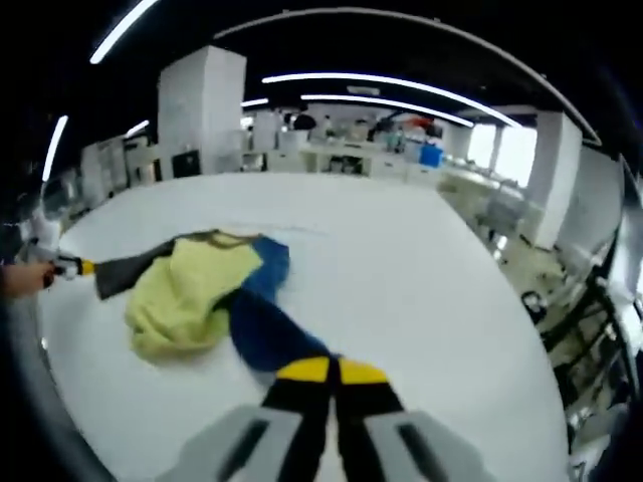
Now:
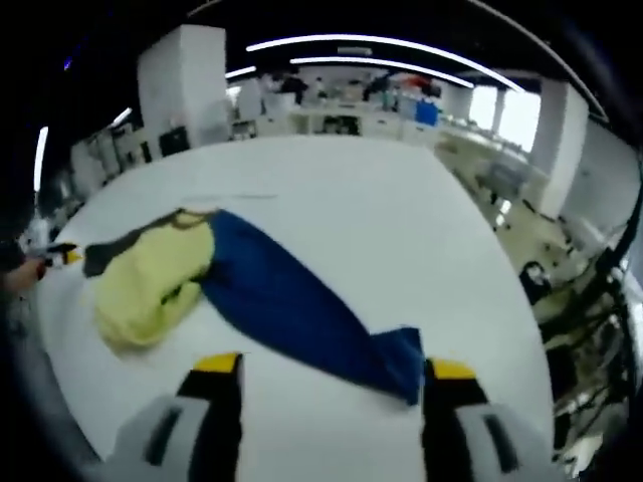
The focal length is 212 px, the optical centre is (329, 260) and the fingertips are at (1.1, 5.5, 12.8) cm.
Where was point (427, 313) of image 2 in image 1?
[445, 340]
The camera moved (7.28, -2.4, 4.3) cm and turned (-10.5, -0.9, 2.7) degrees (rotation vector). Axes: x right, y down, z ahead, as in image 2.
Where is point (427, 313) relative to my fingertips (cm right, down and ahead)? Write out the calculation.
In image 1: (445, 340)
Lens distortion: too large to triangulate
Estimated depth ≈ 22.1 cm
Right of the camera ≈ 11.3 cm
Down from the camera ≈ 6.2 cm
From the fingertips = (right, down, depth) - fingertips = (11.3, 6.2, 22.1) - (1.1, 5.5, 12.8) = (10.2, 0.7, 9.3) cm
Would the fingertips close on that exact spot? no
